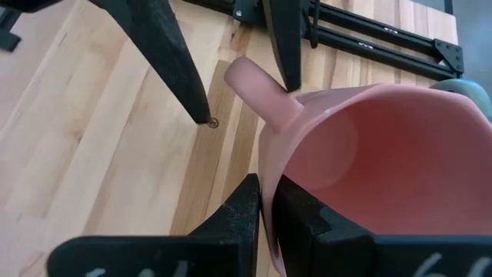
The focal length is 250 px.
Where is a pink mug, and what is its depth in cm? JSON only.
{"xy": [381, 146], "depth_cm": 13.5}
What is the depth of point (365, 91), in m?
0.08
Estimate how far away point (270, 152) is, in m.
0.10
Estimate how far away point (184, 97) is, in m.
0.09
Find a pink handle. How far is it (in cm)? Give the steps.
Pixel: (258, 89)
Endpoints: (249, 106), (274, 79)
Span in the image = √((274 - 249)² + (106 - 79)²) = 37 px
Physical span ≈ 1.4 cm
Distance from the camera = focal length · physical span / span in the image = 250 · 1.4 / 37 = 9.5 cm
